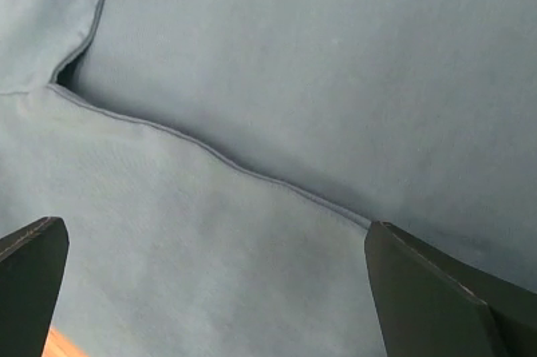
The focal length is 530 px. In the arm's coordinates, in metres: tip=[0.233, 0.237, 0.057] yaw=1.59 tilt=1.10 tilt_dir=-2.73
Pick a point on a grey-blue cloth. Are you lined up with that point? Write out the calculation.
Grey-blue cloth: at (405, 34)
Where the gripper would land if lowered vertically: (288, 234)
Error right in the picture ≈ 0.044 m
Error up in the picture ≈ 0.062 m
Picture right, in the arm's axes = (cos(yaw), sin(yaw)) = (cos(1.59), sin(1.59)) = (-0.019, 1.000)
Picture up, in the arm's axes = (-sin(yaw), cos(yaw)) = (-1.000, -0.019)
Move = error right × picture right + error up × picture up = 0.044 × (-0.019, 1.000) + 0.062 × (-1.000, -0.019) = (-0.063, 0.043) m
Target = tip + move = (0.233, 0.237) + (-0.063, 0.043) = (0.170, 0.280) m
Distance to move = √((-0.063)² + 0.043²) = 0.076 m
Lined up (within 0.02 m)? 0.076 ≥ 0.02, so no
